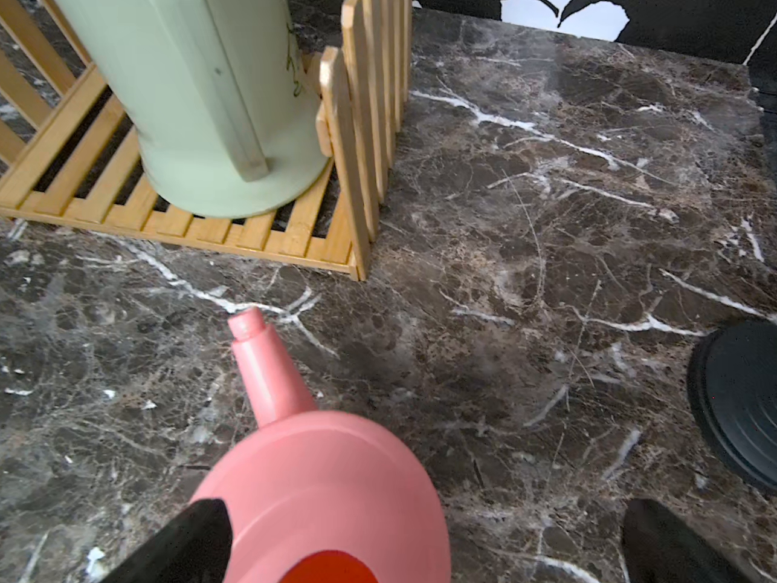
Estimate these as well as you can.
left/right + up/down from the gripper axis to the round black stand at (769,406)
Aligning the claw with the round black stand at (769,406) in the gripper's own frame takes 23.0 centimetres to the right and 10.1 centimetres down.
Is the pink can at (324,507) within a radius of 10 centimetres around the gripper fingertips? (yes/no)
yes
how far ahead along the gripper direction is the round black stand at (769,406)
The round black stand at (769,406) is 14.6 centimetres ahead.
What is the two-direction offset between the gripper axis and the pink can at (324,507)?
The alignment correction needed for the pink can at (324,507) in the gripper frame is 3.5 centimetres to the left and 4.1 centimetres down.
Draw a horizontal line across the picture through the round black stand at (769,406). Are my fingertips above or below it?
In the picture, the fingertips are below the round black stand at (769,406).
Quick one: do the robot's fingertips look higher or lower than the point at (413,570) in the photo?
The robot's fingertips are higher in the photo.
